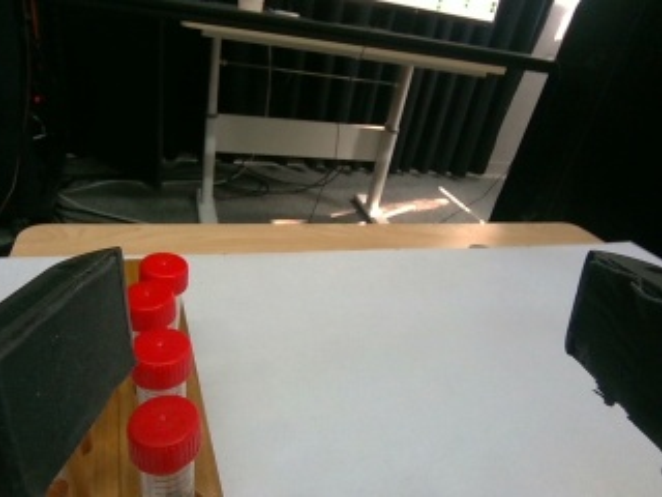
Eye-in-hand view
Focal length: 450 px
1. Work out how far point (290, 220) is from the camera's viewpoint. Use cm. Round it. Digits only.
187
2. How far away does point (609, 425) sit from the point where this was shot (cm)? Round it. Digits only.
35
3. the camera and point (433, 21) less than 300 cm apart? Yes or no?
Yes
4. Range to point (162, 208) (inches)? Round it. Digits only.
70
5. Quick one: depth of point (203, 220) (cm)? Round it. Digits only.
170
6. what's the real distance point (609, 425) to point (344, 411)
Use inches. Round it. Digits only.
8
